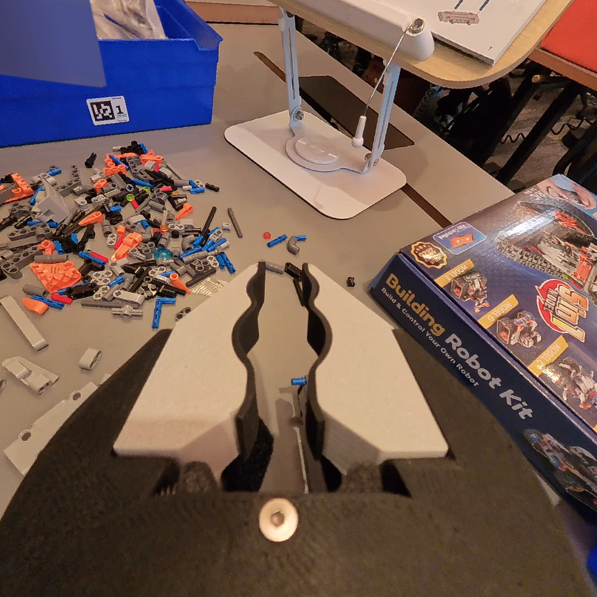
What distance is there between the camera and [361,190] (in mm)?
418

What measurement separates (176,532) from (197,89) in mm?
477

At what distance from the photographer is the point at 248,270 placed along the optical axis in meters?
0.12

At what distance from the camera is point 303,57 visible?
672mm

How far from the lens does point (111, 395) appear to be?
7.1 cm

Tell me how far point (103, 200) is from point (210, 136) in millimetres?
185

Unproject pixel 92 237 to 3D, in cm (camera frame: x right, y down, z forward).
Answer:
(-19.4, -5.7, 29.2)

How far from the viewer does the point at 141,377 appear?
7.6 centimetres

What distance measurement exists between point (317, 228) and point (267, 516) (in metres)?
0.33

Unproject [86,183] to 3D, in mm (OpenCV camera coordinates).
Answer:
(-228, -124, 335)

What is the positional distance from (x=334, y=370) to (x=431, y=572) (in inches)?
1.65

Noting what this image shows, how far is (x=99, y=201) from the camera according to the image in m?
0.31

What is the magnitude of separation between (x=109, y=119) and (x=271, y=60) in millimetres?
400

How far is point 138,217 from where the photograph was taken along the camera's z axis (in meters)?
0.31

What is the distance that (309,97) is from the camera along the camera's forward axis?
1.851 feet

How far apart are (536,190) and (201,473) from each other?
464 mm

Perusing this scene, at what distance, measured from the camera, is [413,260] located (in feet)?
0.89

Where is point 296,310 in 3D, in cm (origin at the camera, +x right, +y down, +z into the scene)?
(-0.3, 1.0, 29.3)
